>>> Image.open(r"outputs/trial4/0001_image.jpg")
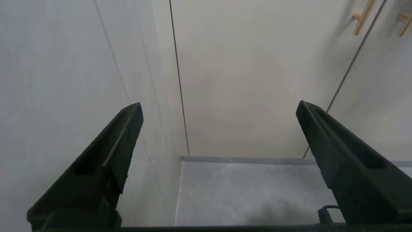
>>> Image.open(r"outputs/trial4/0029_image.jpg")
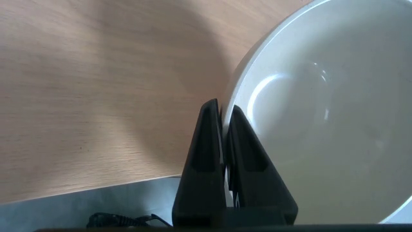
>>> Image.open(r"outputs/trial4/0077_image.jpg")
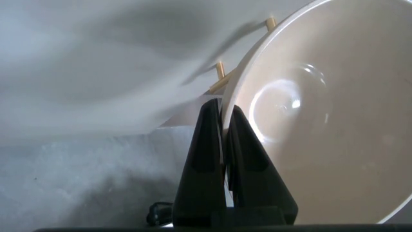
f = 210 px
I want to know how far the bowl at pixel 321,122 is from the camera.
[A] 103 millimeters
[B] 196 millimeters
B
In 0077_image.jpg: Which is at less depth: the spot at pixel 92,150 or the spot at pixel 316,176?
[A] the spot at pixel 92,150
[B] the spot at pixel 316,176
B
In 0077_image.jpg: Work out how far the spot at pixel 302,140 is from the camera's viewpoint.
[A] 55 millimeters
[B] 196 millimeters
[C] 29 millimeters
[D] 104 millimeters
B
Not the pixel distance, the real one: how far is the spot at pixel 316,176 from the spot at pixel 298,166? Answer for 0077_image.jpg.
18 millimeters
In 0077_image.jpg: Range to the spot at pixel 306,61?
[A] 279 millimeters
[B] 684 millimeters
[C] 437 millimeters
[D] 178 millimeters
D
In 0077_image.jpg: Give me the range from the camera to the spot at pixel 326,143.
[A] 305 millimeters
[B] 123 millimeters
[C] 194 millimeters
C
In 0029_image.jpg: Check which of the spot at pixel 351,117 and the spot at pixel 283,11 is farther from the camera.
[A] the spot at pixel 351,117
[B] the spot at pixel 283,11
B
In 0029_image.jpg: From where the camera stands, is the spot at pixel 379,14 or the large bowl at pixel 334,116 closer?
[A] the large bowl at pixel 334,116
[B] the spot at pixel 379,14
B
